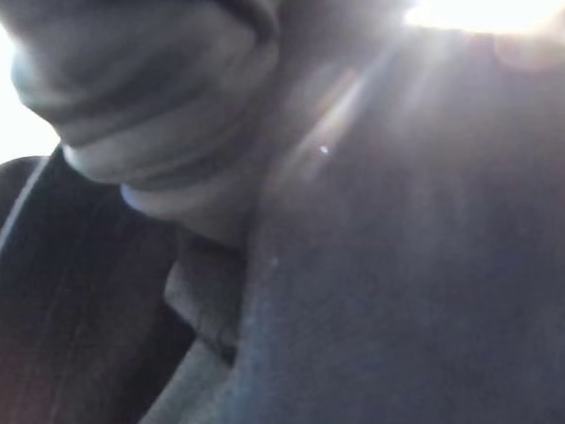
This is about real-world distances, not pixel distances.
The straight-line distance between pixel x=437, y=361 and pixel x=564, y=376 is 2.9 cm.
Along the camera's viewing axis, pixel x=564, y=376 is 7.7 cm out.
Seen from the camera, pixel x=474, y=279 lies at a depth of 9.4 cm.
The camera's distance to pixel x=171, y=14 comes out to 7.8 cm.
